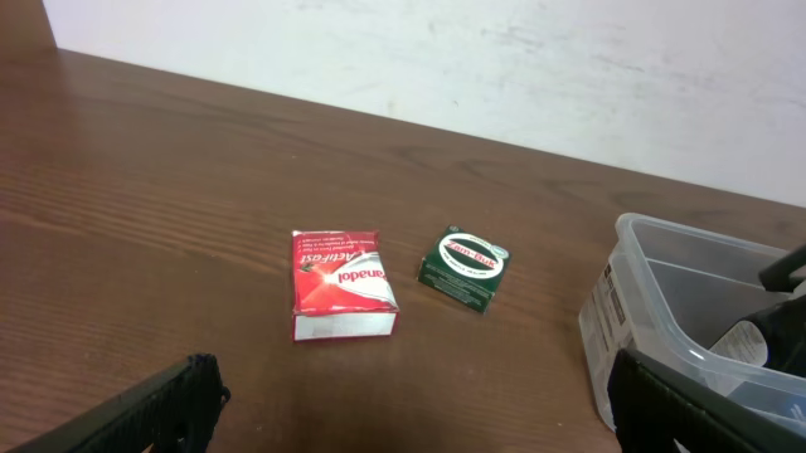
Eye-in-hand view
| approach-axis distance from fingertips to the red packet (mm) | 146 |
| side offset from the gripper to the red packet (mm) | 39 to the left |
